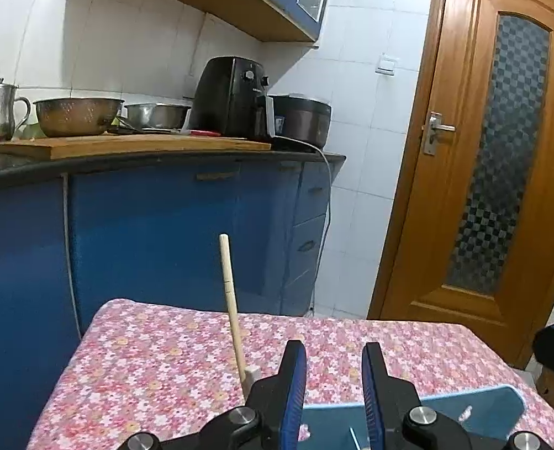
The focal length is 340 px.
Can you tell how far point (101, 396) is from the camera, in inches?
That's 10.5 in.

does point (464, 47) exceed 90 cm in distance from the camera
Yes.

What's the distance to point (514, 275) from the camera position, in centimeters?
About 123.0 cm.

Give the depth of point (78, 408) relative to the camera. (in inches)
9.5 in.

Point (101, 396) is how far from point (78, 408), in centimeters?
The distance is about 2.9 cm.

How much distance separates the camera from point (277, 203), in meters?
Looks like 1.066 m.

